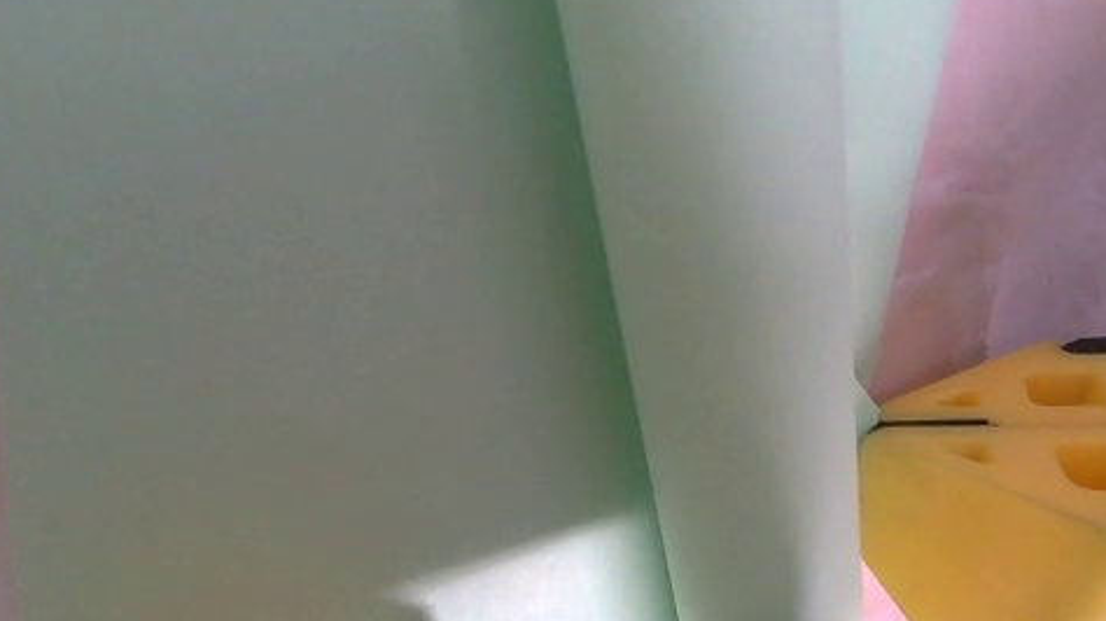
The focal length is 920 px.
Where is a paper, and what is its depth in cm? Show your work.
Position in the image: (313, 388)
Edge pixels: (0, 371), (611, 311)
Span in the image = sqrt((611 - 0)^2 + (371 - 311)^2) = 614 px
Real span ≈ 5.3 cm
Distance from the camera = focal length * real span / span in the image = 920 * 5.3 / 614 = 7.9 cm
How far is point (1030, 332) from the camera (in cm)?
15.3
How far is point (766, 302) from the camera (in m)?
0.10
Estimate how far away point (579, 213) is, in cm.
8.9
